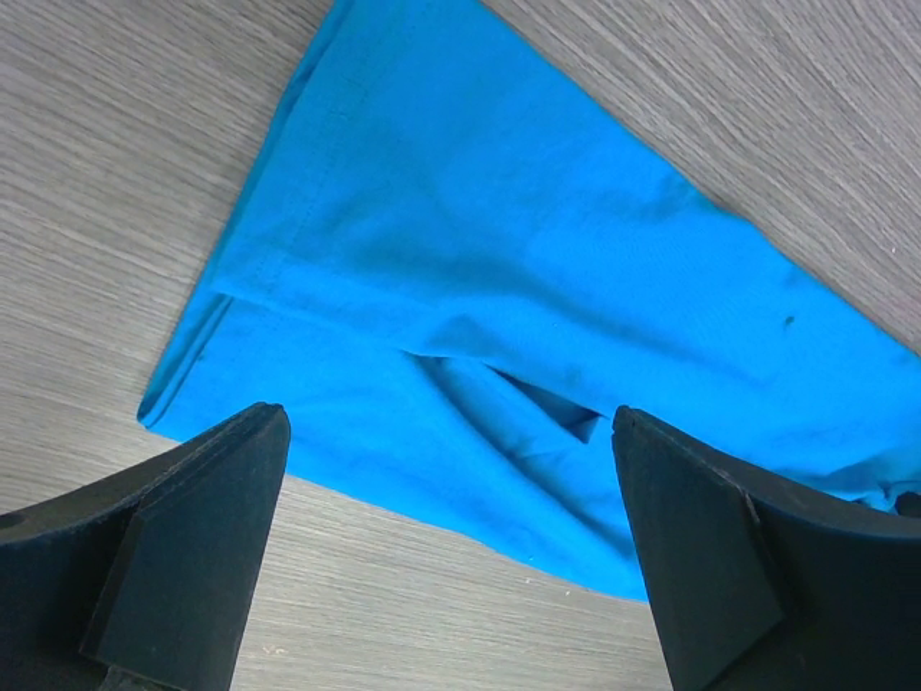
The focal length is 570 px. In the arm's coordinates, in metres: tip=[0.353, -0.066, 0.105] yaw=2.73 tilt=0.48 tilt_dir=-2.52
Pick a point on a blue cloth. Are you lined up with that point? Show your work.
Blue cloth: pixel (455, 269)
Spot straight below the gripper: (400, 314)
Error right in the image ≈ 0.023 m
Error up in the image ≈ 0.012 m
Image right, in the arm's axes = (cos(yaw), sin(yaw)) = (cos(2.73), sin(2.73)) = (-0.916, 0.400)
Image up, in the arm's axes = (-sin(yaw), cos(yaw)) = (-0.400, -0.916)
Move = error right · image right + error up · image up = 0.023 · (-0.916, 0.400) + 0.012 · (-0.400, -0.916) = (-0.026, -0.002) m
Goal = tip + move = (0.353, -0.066) + (-0.026, -0.002) = (0.327, -0.068) m
Distance to move = √((-0.026)² + (-0.002)²) = 0.026 m
Lined up (within 0.02 m)? 0.026 ≥ 0.02, so no
